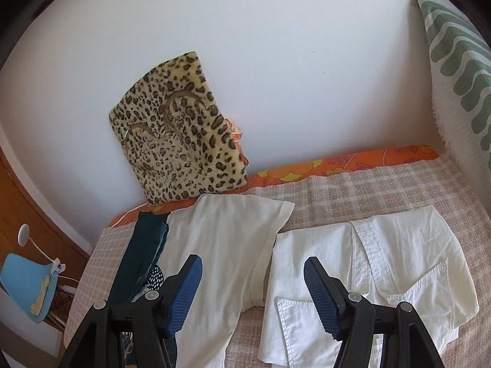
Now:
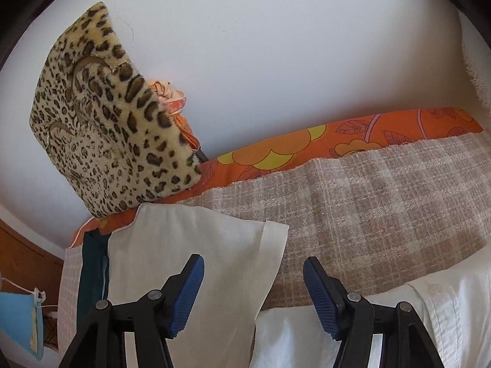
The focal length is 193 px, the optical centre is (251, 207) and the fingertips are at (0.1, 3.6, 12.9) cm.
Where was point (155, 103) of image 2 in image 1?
[228, 133]
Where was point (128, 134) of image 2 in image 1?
[207, 148]
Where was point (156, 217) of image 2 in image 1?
[215, 200]
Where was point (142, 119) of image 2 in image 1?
[219, 141]
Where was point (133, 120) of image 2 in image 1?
[213, 140]
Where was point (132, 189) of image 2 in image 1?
[197, 184]
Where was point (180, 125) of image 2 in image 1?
[238, 149]
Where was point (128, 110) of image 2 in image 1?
[211, 133]
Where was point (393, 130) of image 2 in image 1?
[363, 162]
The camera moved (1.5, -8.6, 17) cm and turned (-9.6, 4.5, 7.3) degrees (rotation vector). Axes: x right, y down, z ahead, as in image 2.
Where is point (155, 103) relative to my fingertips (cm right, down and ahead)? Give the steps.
In image 1: (228, 133)
Lens distortion: too large to triangulate
Depth ≈ 18.9 cm
Right of the camera ≈ -11.7 cm
Down from the camera ≈ -12.7 cm
Offset = (right, down, depth) - fingertips = (-11.7, -12.7, 18.9) - (0.1, 3.6, 12.9) = (-11.8, -16.3, 6.0) cm
Would closing now pinch that exact spot? no
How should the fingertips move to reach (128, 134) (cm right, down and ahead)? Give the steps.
In image 1: (207, 148)
Lens distortion: too large to triangulate
Depth ≈ 20.6 cm
Right of the camera ≈ -16.5 cm
Down from the camera ≈ -9.7 cm
Offset = (right, down, depth) - fingertips = (-16.5, -9.7, 20.6) - (0.1, 3.6, 12.9) = (-16.6, -13.3, 7.7) cm
Would closing now pinch that exact spot? no
